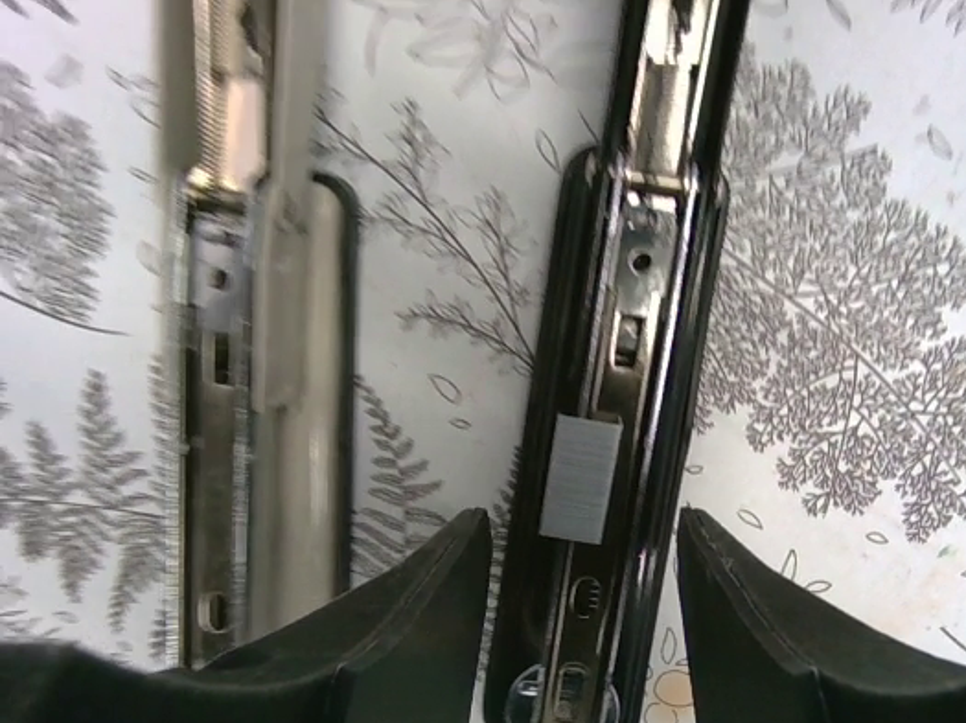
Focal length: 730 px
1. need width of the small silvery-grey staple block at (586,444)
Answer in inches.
0.5 in
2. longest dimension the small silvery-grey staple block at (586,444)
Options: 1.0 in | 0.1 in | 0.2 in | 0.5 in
1.0 in
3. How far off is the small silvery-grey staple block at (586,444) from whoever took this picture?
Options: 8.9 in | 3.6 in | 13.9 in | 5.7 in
5.7 in
